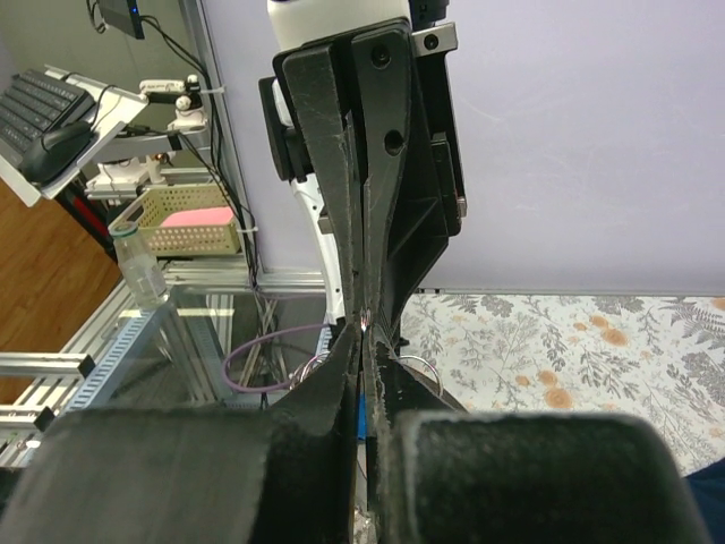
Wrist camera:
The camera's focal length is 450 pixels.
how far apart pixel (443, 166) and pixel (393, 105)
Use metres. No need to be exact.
0.04 meters
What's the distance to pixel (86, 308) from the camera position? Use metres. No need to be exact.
2.17 meters
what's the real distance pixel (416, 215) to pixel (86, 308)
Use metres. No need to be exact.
2.43 meters
